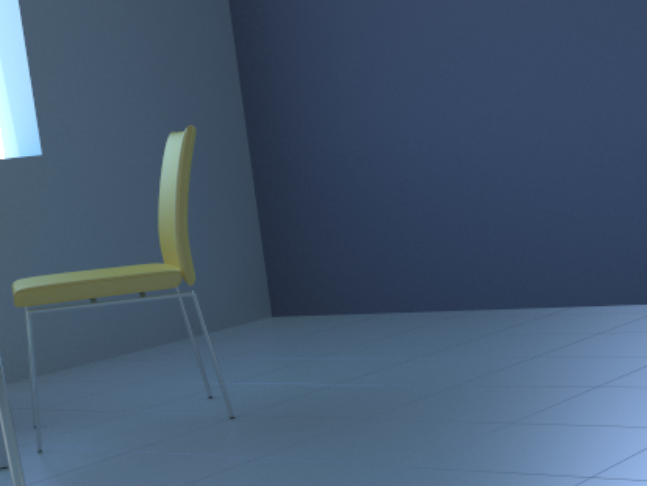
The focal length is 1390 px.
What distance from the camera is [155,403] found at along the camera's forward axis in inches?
144

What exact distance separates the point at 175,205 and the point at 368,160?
5.90ft

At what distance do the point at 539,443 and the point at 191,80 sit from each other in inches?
113

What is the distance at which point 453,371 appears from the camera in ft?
11.7

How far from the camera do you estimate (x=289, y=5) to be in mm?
5121

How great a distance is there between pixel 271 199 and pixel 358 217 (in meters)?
0.43

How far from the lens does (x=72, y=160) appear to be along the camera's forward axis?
15.5 feet

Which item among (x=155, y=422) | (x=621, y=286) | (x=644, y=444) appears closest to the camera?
(x=644, y=444)

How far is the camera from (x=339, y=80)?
16.4 ft

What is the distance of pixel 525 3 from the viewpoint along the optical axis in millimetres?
4474

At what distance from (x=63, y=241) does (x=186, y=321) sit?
1187 mm

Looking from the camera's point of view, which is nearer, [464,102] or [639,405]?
[639,405]

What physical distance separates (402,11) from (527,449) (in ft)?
8.28

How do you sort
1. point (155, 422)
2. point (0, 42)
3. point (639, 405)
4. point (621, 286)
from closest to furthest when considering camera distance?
point (639, 405)
point (155, 422)
point (621, 286)
point (0, 42)

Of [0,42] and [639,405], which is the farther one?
[0,42]

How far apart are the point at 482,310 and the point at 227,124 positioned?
1253 mm

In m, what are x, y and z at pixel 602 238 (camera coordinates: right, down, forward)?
(0.89, -0.01, 4.40)

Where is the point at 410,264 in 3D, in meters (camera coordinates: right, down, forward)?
(0.31, 0.08, 4.92)

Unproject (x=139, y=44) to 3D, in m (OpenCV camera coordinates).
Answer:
(-0.65, -0.70, 4.97)

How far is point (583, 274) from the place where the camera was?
4.46m

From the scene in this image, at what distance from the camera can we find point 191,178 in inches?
201

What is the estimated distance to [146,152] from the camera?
16.3 feet
